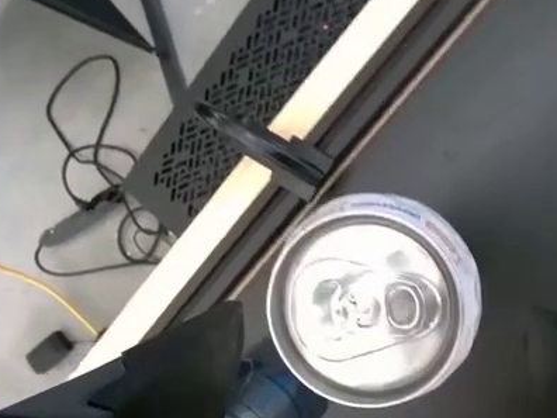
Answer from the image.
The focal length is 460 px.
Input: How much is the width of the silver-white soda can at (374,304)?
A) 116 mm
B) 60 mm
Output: B) 60 mm
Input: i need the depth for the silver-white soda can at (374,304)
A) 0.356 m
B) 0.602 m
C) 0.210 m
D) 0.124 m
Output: D) 0.124 m
